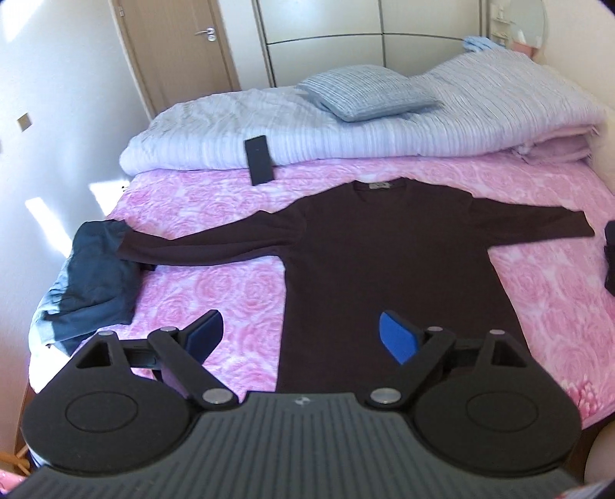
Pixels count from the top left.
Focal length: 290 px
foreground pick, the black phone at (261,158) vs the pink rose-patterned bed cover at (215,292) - the pink rose-patterned bed cover
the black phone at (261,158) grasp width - 3.1 inches
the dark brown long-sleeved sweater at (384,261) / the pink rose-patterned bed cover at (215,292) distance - 15.0 inches
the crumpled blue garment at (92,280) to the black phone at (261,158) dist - 24.9 inches
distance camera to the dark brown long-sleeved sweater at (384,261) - 24.4 inches
